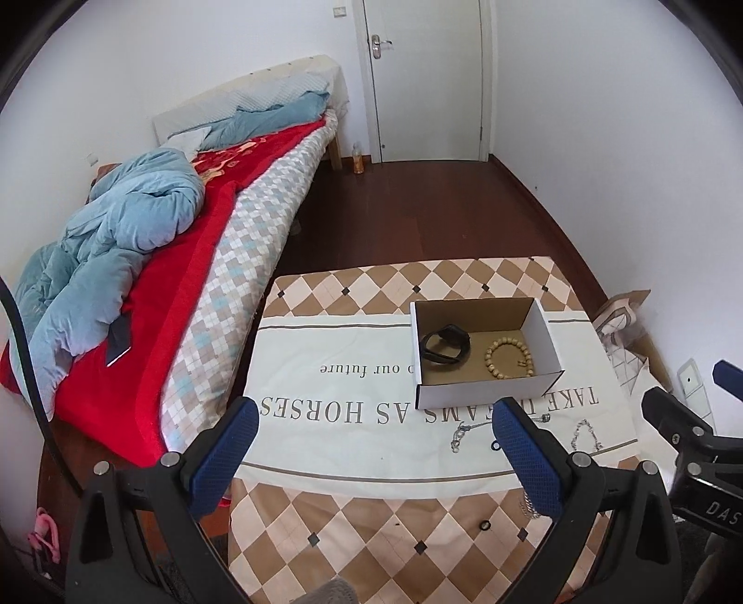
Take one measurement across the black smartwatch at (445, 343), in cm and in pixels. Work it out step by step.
Actual size ≈ 5.1 cm
Edge pixels: (445, 326), (445, 364)
Size in pixels = 364 - 326 = 38 px
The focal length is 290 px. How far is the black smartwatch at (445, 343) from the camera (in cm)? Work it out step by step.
Distance = focal length · actual size / size in pixels = 290 · 5.1 / 38 = 38.9 cm
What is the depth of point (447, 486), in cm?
27.9
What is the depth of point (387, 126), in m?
1.790
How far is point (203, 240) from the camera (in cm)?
56.7
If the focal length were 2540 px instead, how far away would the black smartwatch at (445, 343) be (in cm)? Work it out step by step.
Distance = focal length · actual size / size in pixels = 2540 · 5.1 / 38 = 340.9 cm
